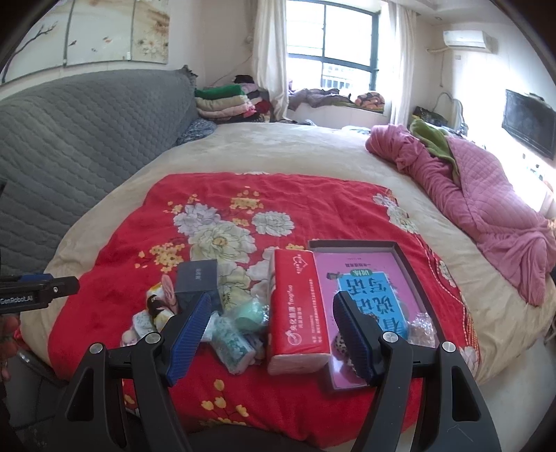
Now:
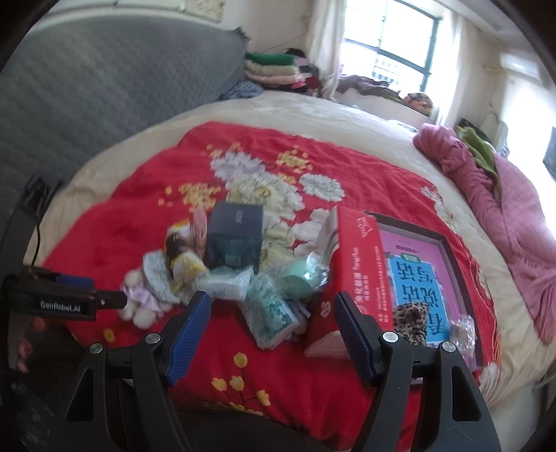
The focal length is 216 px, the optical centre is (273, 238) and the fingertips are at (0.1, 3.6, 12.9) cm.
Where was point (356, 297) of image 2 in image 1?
[291, 326]
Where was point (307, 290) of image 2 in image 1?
[255, 326]
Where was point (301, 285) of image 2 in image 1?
[249, 323]
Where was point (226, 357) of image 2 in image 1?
[208, 384]
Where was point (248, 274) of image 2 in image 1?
[213, 318]
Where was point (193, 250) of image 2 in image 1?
[168, 308]
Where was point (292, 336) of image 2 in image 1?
[255, 361]
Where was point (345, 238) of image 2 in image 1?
[281, 278]
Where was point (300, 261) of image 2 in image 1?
[248, 304]
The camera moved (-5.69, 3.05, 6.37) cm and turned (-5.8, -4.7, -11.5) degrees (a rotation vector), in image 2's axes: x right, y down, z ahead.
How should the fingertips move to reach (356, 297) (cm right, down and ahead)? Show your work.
Match in image 1: (291, 326)
Lens distortion: too large to triangulate
Estimated depth ≈ 18.9 cm
Right of the camera ≈ 7.8 cm
Down from the camera ≈ 5.6 cm
Offset = (right, down, depth) - fingertips = (7.8, 5.6, 18.9) - (0.1, 3.6, 12.9) = (7.7, 2.0, 6.0) cm
Would closing now pinch that exact spot? no
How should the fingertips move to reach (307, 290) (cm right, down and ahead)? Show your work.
Match in image 1: (255, 326)
Lens distortion: too large to triangulate
Estimated depth ≈ 21.6 cm
Right of the camera ≈ 3.5 cm
Down from the camera ≈ 5.4 cm
Offset = (right, down, depth) - fingertips = (3.5, 5.4, 21.6) - (0.1, 3.6, 12.9) = (3.4, 1.8, 8.7) cm
Would closing now pinch that exact spot? no
